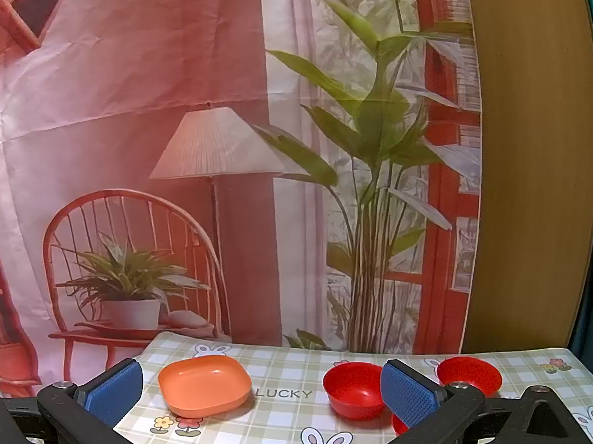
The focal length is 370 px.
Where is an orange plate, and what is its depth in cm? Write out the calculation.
Position in the image: (204, 386)
Edge pixels: (163, 395), (248, 376)
Size in pixels = √((248 − 163)² + (395 − 376)²) = 87 px
Physical size ≈ 14.6 cm
Depth = focal length × physical size / size in pixels = 370 × 14.6 / 87 = 62.1 cm
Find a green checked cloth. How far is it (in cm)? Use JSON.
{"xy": [260, 433], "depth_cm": 51.1}
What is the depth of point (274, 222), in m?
0.680
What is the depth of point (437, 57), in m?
0.520
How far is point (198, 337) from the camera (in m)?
0.829
